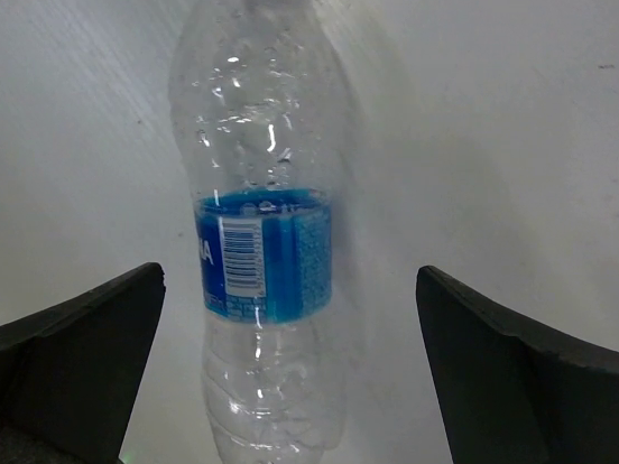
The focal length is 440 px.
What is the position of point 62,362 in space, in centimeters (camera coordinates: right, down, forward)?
(-5.0, 2.7, 8.9)

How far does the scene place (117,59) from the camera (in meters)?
0.20

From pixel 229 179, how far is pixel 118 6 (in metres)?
0.09

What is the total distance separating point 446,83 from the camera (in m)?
0.19

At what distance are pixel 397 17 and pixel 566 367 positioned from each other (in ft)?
0.53

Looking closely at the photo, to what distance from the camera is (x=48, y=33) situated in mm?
200

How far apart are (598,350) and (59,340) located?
0.10 metres

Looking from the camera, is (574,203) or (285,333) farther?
(285,333)

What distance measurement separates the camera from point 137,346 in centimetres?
12.8

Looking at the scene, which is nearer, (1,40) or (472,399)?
(472,399)

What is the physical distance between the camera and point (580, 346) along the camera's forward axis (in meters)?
0.08

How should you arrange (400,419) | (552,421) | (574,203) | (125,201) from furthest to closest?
(400,419) > (125,201) > (574,203) > (552,421)

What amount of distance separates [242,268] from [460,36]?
13.2 centimetres

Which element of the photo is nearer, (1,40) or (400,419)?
(1,40)

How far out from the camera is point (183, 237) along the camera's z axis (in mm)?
226

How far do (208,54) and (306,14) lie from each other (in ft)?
0.16

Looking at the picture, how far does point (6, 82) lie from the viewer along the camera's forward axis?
210 mm

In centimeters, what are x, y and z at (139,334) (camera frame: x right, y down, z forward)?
(-5.0, 3.0, 13.0)

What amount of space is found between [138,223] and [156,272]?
0.293 ft

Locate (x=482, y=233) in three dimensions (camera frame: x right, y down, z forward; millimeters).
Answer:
(82, 1, 210)

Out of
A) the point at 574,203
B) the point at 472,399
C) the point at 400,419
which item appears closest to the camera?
the point at 472,399

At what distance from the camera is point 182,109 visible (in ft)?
0.67

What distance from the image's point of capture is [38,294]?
0.25m
